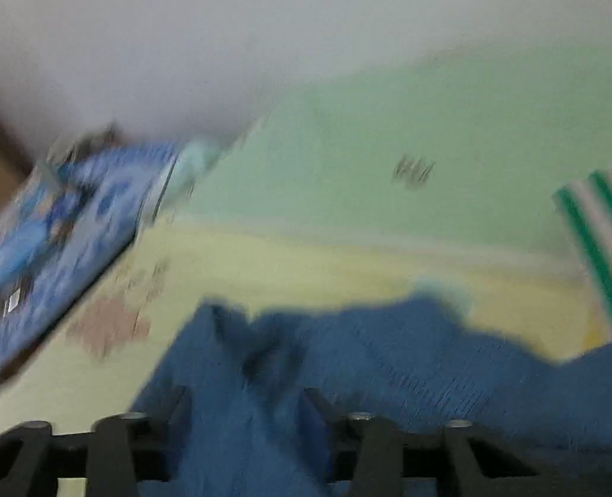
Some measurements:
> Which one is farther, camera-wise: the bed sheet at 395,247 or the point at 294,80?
point at 294,80
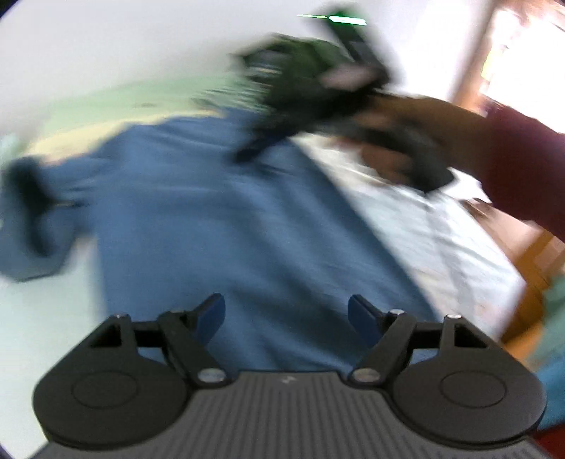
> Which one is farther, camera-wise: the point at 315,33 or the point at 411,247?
point at 315,33
